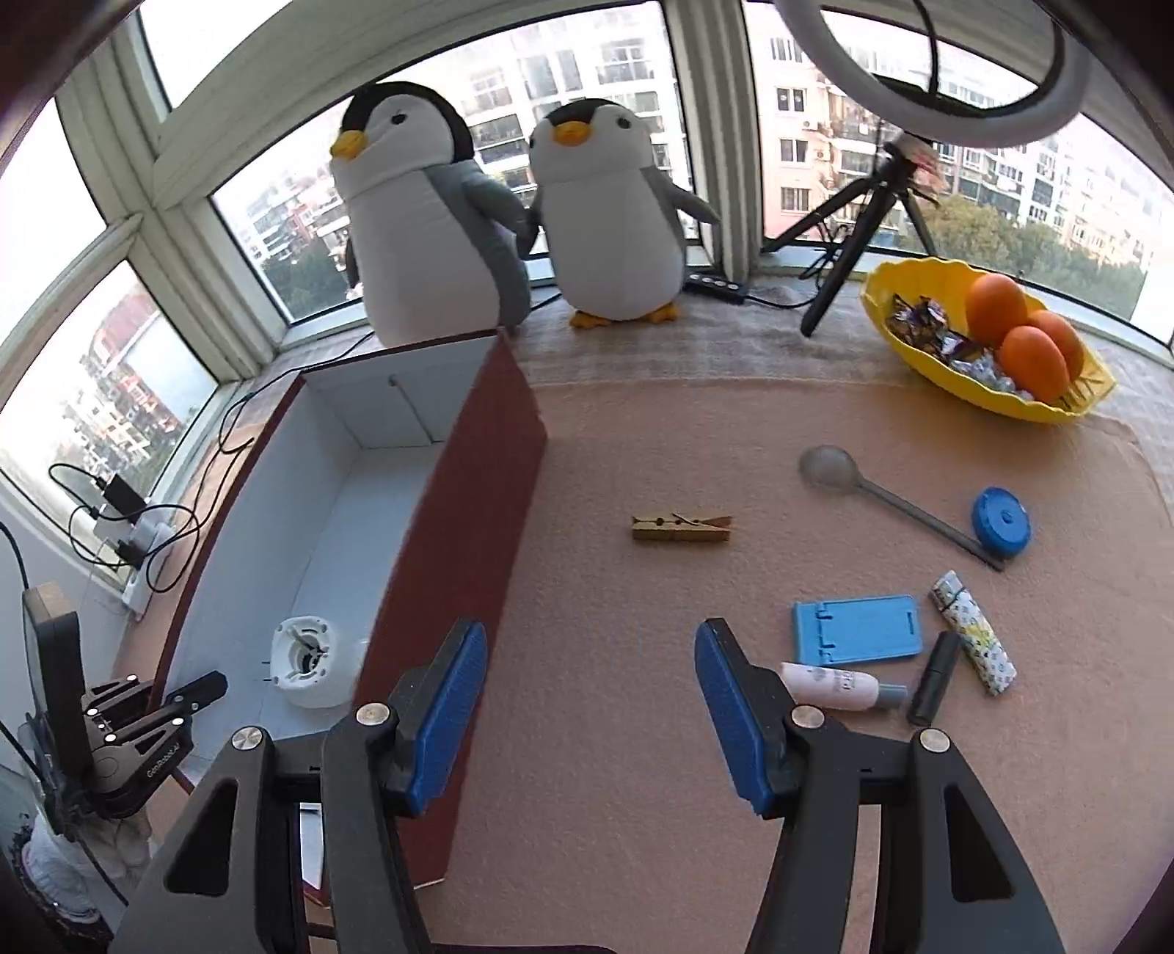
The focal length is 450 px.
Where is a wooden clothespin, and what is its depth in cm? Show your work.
Pixel: (681, 527)
Edges: (631, 525), (731, 529)
Span in pixels = √((731 - 631)² + (529 - 525)²) = 100 px
Actual span ≈ 5.9 cm
Depth = focal length × actual span / span in pixels = 450 × 5.9 / 100 = 26.6 cm
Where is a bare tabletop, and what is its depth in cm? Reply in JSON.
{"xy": [624, 734], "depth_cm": 21.2}
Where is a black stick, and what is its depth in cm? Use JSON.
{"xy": [934, 679], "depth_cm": 17.2}
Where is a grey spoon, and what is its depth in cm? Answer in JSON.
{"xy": [881, 500], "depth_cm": 24.8}
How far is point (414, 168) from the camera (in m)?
0.279
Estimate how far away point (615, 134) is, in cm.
25.5
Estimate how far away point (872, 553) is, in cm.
23.2
